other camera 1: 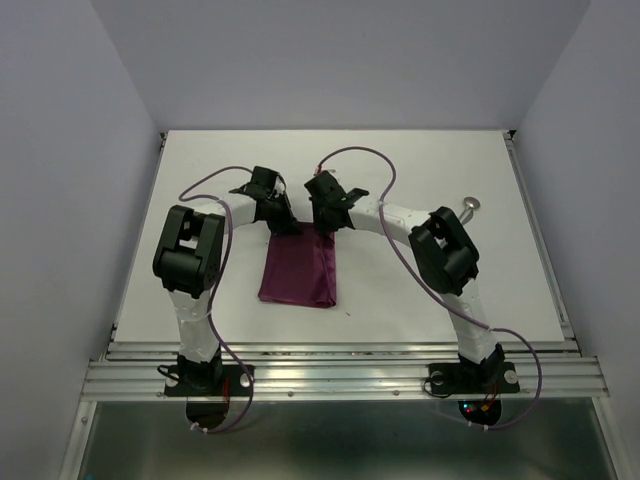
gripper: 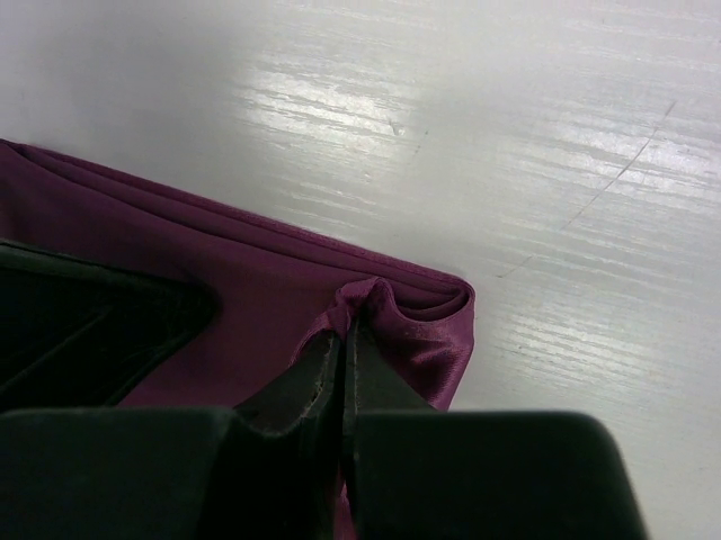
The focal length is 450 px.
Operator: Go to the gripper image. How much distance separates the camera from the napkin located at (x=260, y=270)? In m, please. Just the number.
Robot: 0.152
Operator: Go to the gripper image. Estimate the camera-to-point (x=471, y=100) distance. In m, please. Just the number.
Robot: 0.132
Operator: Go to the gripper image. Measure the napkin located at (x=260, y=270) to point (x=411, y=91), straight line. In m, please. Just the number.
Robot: 0.076
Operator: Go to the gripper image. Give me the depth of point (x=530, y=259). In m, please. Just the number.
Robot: 0.143
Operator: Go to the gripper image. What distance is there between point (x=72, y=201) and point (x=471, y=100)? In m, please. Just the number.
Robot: 0.139
